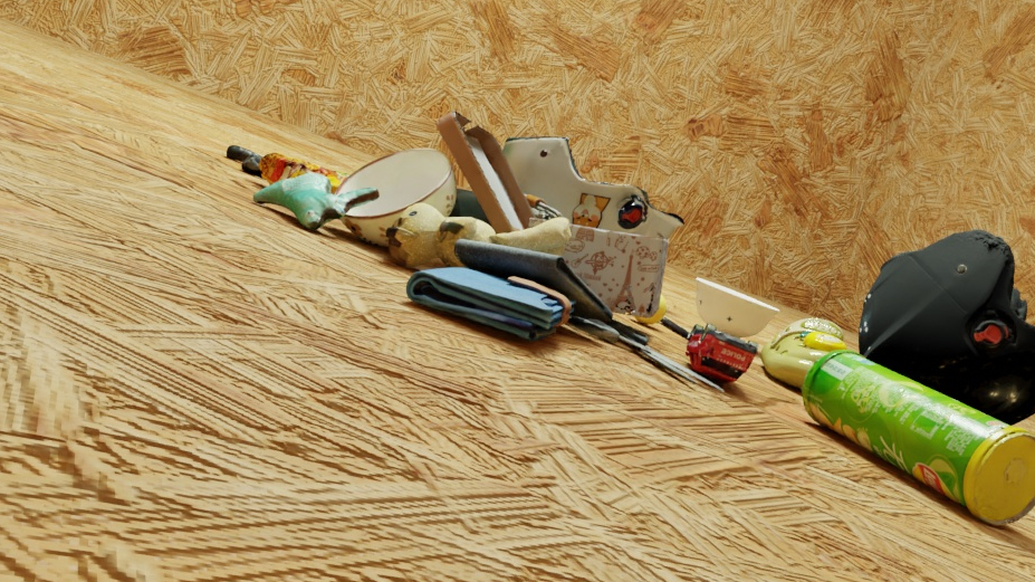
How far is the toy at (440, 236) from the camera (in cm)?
88.6
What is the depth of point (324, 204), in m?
0.88
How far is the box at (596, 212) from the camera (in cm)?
101.3
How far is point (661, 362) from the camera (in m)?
0.89
